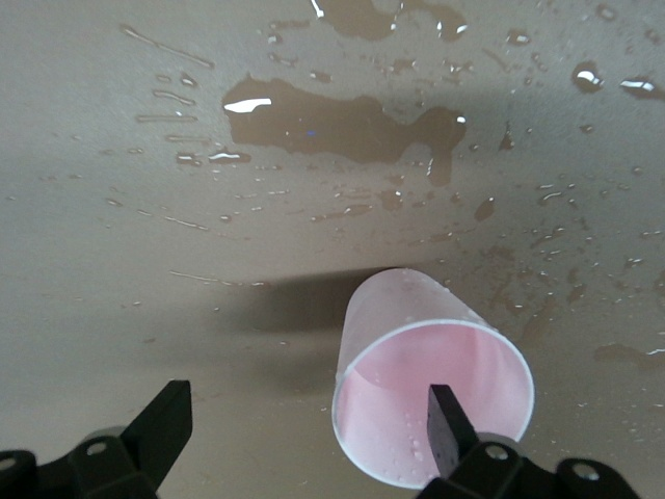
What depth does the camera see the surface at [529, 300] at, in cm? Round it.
23cm
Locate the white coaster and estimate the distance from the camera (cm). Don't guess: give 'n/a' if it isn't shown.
n/a
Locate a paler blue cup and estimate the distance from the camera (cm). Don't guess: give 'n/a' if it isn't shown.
n/a
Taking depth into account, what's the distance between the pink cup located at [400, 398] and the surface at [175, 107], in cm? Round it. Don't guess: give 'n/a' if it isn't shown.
18cm
